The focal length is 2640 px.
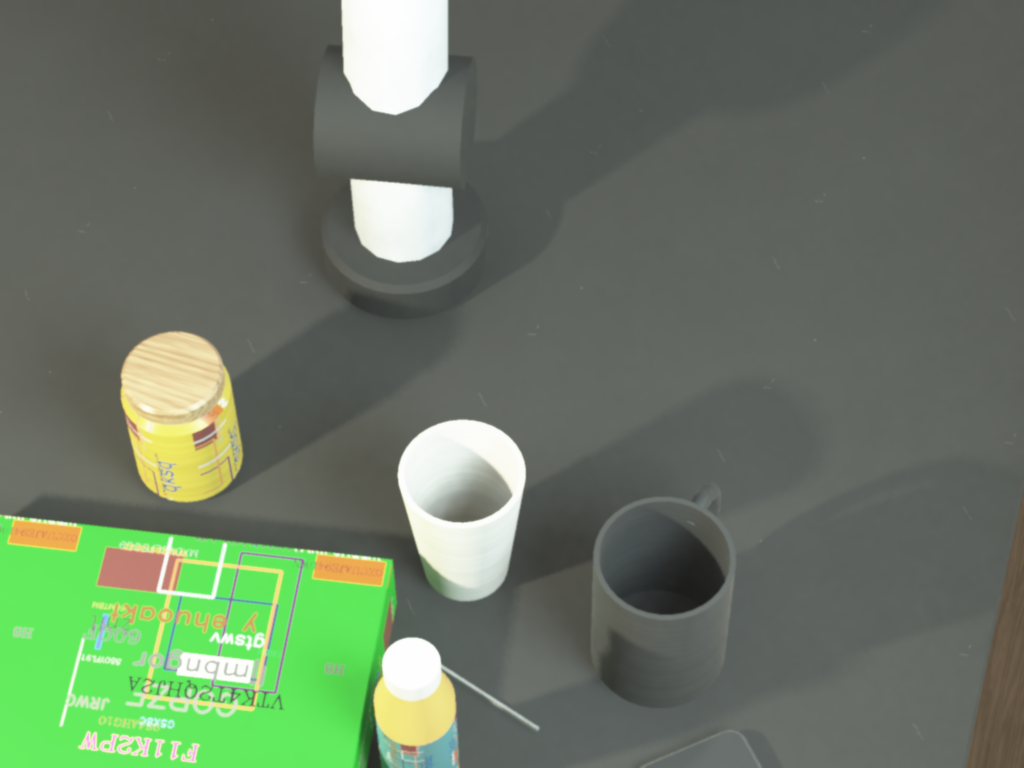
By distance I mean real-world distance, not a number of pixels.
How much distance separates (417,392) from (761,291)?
228mm

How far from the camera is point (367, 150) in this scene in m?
1.539

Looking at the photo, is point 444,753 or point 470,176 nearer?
point 444,753

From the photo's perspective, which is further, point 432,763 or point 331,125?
point 331,125

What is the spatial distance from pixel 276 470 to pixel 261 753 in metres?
0.220

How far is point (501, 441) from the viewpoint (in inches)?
58.62

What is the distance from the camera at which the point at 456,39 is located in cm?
178.6

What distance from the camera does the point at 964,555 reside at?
1.558m

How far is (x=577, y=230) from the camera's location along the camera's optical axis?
5.559ft

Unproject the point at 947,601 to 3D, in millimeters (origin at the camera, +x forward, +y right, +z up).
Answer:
(1541, 254, -127)

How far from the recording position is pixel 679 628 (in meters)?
1.427

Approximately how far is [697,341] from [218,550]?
338 mm

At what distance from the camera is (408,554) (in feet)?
5.124

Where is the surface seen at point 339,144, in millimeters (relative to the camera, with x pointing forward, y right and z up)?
(1539, -100, 140)

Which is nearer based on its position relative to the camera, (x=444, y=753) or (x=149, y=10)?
(x=444, y=753)

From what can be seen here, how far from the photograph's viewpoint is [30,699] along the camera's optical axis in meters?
1.453

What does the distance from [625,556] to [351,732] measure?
0.187 meters
